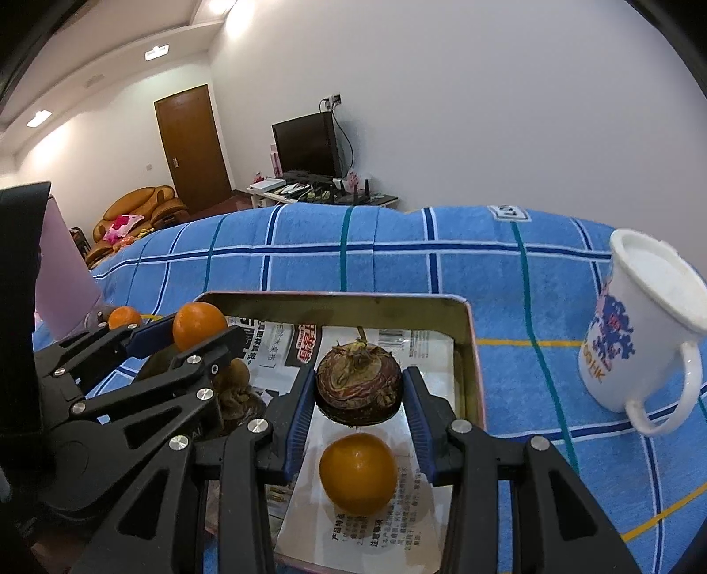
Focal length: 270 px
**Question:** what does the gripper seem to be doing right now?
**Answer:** It seems to be picking up or placing a round brownish item at the tray.

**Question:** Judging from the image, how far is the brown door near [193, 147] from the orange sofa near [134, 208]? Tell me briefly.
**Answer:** Straight line: 134.5 centimetres.

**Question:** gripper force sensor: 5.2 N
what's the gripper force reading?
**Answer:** 5.2 N

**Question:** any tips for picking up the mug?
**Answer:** Keep it upright and grip it gently by the handle or body so it doesn't tip or chip.

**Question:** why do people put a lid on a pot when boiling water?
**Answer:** The lid traps heat so the water boils faster and uses less energy.

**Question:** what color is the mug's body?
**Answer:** white

